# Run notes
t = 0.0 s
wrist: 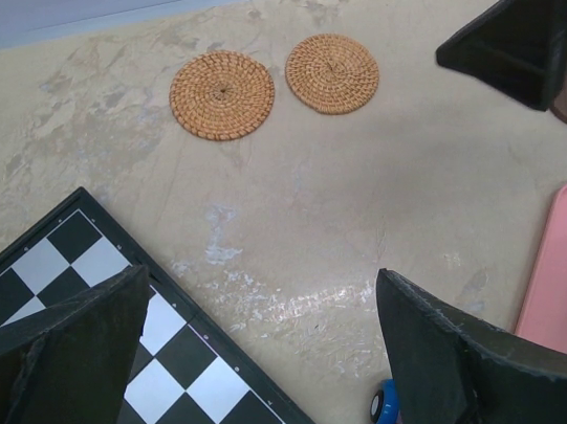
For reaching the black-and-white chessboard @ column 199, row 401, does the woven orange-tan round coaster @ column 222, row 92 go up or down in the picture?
down
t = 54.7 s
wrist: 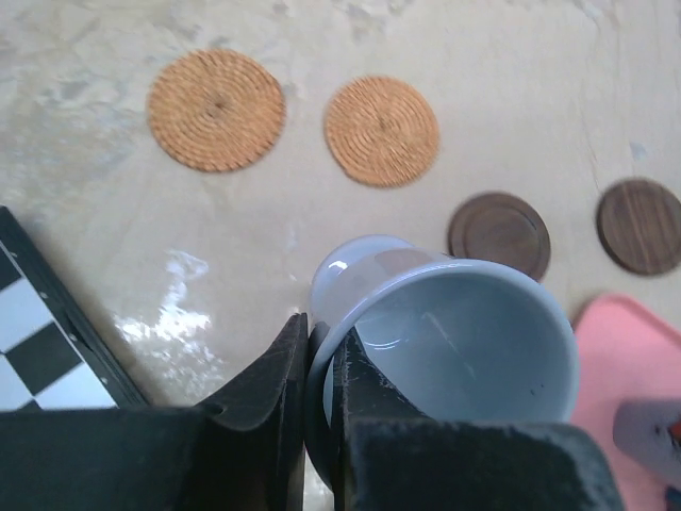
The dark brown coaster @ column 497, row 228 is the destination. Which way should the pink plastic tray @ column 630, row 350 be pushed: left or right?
left
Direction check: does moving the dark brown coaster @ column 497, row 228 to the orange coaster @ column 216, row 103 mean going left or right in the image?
left
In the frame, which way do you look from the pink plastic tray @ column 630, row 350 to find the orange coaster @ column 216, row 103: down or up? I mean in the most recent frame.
up
